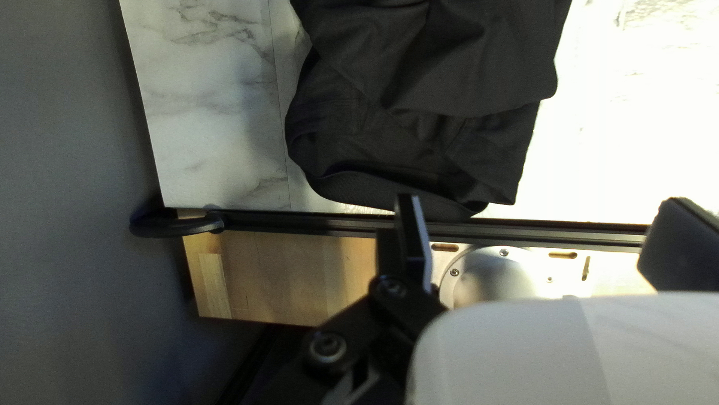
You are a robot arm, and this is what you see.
the surface at (605, 159) depth estimate - 37.6 centimeters
the surface at (457, 352) range from camera - 6.9 centimeters
the surface at (447, 236) depth value - 42.5 centimeters
the surface at (27, 127) observed depth - 35.1 centimeters
depth of the surface at (555, 239) - 40.7 centimeters
